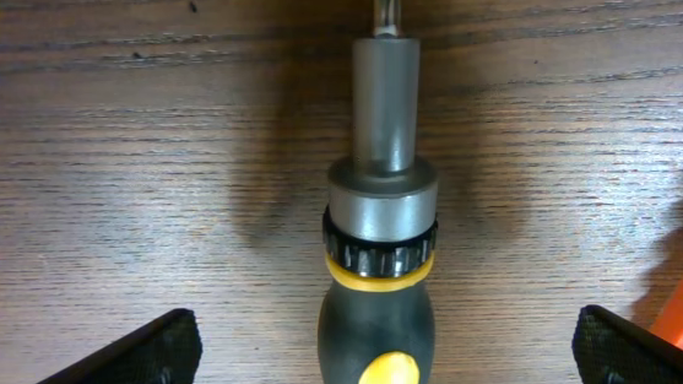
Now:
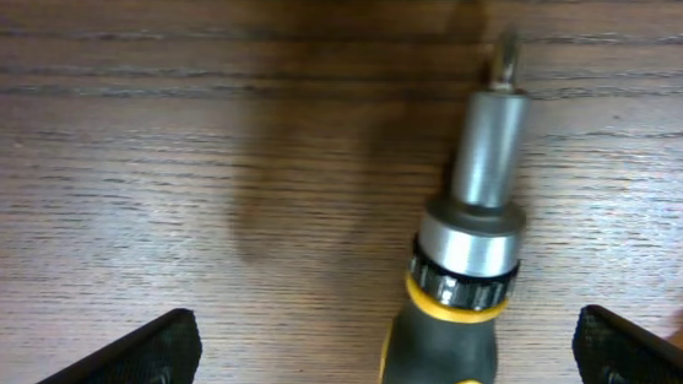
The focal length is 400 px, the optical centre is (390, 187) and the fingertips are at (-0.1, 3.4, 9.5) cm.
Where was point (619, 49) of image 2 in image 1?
out of view
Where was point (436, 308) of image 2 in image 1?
[351, 279]
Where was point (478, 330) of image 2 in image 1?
[401, 298]
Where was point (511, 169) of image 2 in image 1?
[410, 126]
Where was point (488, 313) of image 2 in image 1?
[407, 279]
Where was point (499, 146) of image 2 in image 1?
[391, 100]
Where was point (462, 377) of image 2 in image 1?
[386, 349]
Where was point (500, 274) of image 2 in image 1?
[411, 237]
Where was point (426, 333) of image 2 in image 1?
[348, 306]
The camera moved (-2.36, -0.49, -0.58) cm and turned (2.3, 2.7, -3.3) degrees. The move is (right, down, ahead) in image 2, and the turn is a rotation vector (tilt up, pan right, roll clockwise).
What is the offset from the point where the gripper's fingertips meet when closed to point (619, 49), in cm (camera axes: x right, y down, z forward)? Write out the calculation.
In image 1: out of view, so can't triangulate
Estimated depth: about 8.2 cm
Right of the camera = (x - centre x) * depth / focal length = (619 - 390) * 8.2 / 400 = 4.7 cm
Down from the camera = (y - centre y) * depth / focal length = (49 - 187) * 8.2 / 400 = -2.8 cm
From the fingertips = (right, down, depth) - fingertips = (4.7, -2.8, 8.2) - (-0.1, 3.4, 9.5) = (4.8, -6.2, -1.3) cm
Would closing now pinch that exact spot? no
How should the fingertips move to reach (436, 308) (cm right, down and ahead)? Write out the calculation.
In image 1: (351, 279)
Lens distortion: small
Without the rotation = (351, 279) rotated by (-2.3, -2.7, 3.3) degrees = (326, 294)
Disparity in x = 326 - 436 = -110 px
Pixels from centre = 326 - 390 = -64 px
Depth = (focal length * move right - pixels from centre * move ahead) / disparity = (400 * (-2.36) - (-64) * (-0.58)) / (-110) = (-944 - 37.12) / (-110) = -981.12 / (-110) = 8.9 cm
Right of the camera = (x - centre x) * depth / focal length = (436 - 390) * 8.9 / 400 = 1.0 cm
Down from the camera = (y - centre y) * depth / focal length = (308 - 187) * 8.9 / 400 = 2.7 cm
From the fingertips = (right, down, depth) - fingertips = (1.0, 2.7, 8.9) - (-0.1, 3.4, 9.5) = (1.1, -0.7, -0.6) cm
Would closing now pinch that exact spot? yes
